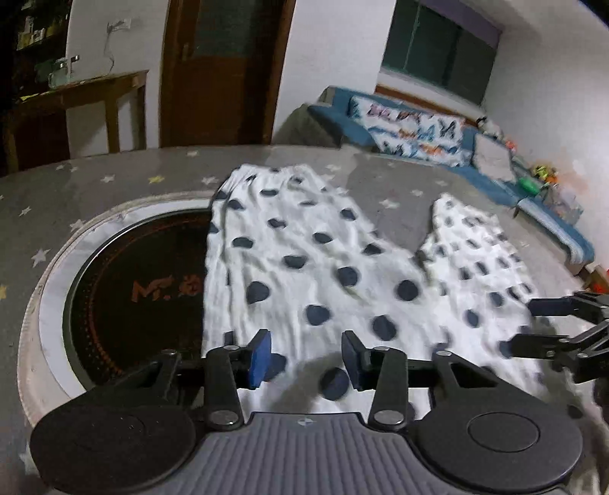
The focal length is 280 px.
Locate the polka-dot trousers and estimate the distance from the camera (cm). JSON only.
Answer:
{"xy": [323, 282], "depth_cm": 23.3}

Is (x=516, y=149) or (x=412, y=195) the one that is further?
(x=516, y=149)

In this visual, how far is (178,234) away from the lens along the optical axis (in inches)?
10.17

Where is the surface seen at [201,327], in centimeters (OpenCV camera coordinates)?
(-7.4, 4.2, 18.6)

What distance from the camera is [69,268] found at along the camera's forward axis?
193 mm

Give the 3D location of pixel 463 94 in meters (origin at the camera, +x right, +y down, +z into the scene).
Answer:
(1.987, -2.207, 2.686)

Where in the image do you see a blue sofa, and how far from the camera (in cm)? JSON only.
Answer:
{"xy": [483, 182], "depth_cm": 198.3}

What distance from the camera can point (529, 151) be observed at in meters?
2.30

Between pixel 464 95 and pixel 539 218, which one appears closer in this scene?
pixel 539 218

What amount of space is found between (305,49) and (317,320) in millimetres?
2150

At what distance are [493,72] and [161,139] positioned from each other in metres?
3.94

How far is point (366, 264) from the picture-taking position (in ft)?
0.82

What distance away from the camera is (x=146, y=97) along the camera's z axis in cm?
151.7

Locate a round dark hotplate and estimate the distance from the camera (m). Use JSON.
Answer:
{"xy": [133, 289], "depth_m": 0.197}

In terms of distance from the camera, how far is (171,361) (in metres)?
0.09

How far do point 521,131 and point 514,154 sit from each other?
36.4 centimetres

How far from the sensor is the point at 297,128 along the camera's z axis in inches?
76.04

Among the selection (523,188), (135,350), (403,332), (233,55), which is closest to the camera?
(135,350)

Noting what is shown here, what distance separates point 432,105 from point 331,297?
3.13 metres

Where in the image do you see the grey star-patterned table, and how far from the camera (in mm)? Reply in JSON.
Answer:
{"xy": [94, 183], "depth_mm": 306}

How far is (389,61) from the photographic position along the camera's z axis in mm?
2333
